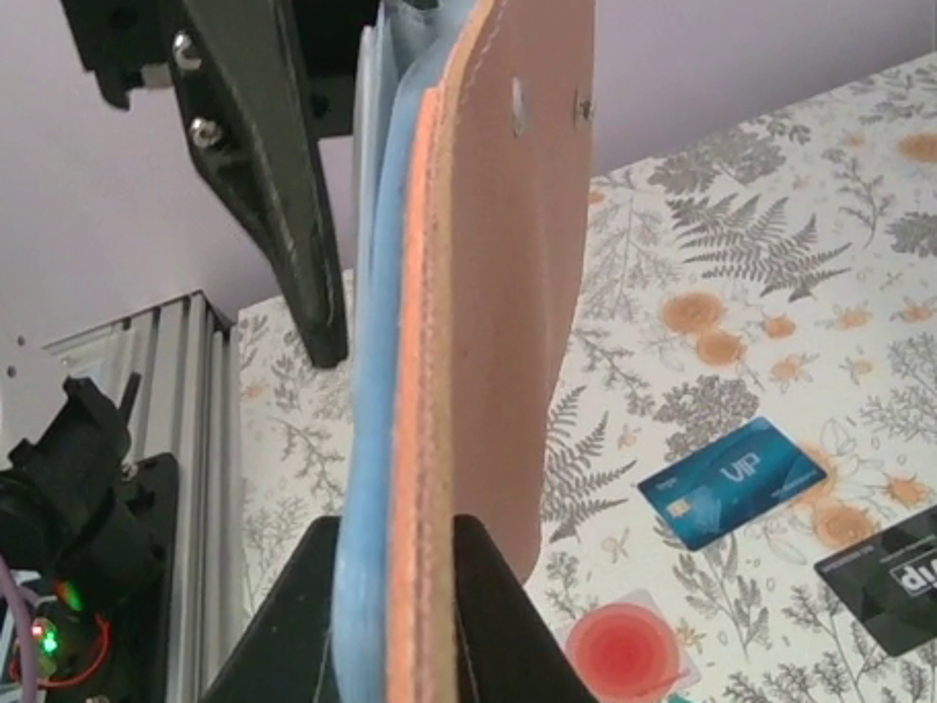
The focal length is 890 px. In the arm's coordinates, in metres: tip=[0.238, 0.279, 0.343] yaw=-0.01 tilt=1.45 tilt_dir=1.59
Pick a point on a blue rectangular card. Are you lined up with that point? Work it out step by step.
Blue rectangular card: at (746, 471)
Where the gripper would land if it went straight down: below the picture
Offset right in the picture ≈ 0.094 m
Offset up in the picture ≈ 0.282 m
Picture right, in the arm's axes = (cos(yaw), sin(yaw)) = (cos(-0.01), sin(-0.01)) = (1.000, -0.010)
Picture up, in the arm's axes = (-sin(yaw), cos(yaw)) = (0.010, 1.000)
Move = offset right * picture right + offset up * picture up = 0.094 * (1.000, -0.010) + 0.282 * (0.010, 1.000) = (0.097, 0.281) m
Target = tip + move = (0.238, 0.279) + (0.097, 0.281) = (0.335, 0.560) m
Distance to move = sqrt(0.097^2 + 0.281^2) = 0.297 m
Lined up (within 0.02 m)? 0.297 >= 0.02, so no
